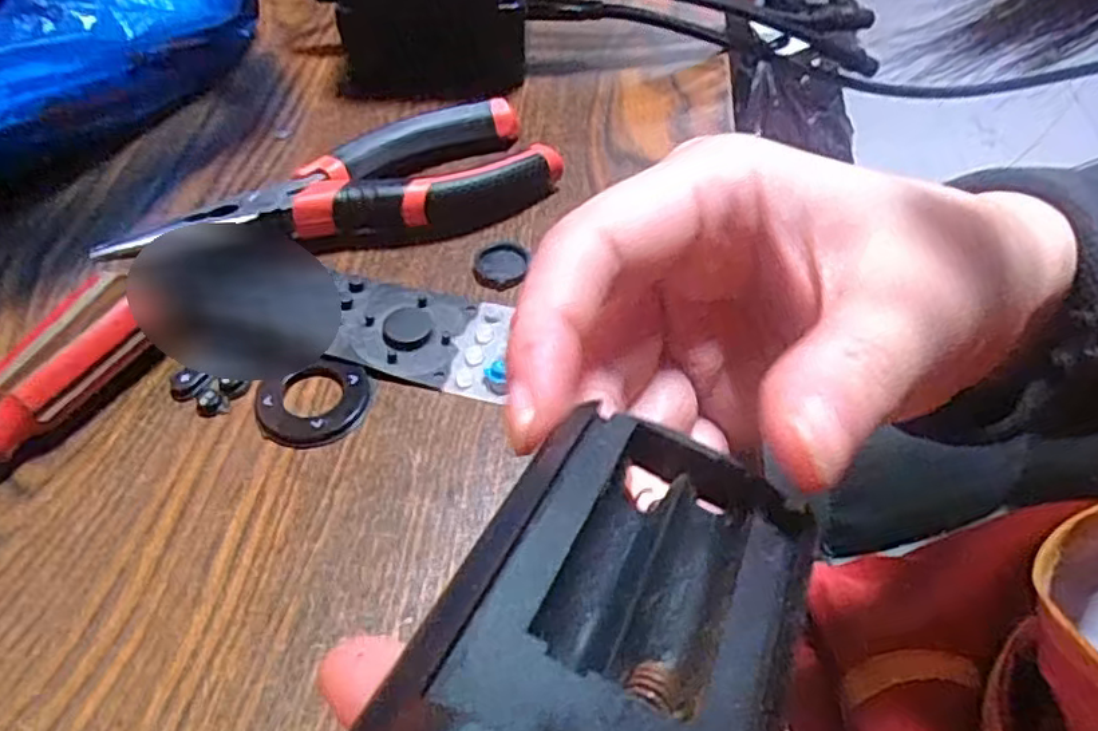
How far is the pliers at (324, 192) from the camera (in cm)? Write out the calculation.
Opposite edges: (94, 261), (553, 147)
Real size parallel to the image plane ≈ 16.7 cm
Size in pixels = √((553 − 94)² + (261 − 147)²) = 473 px
Focal length ≈ 800 px
Depth = focal length × real size / size in pixels = 800 × 16.7 / 473 = 28.2 cm
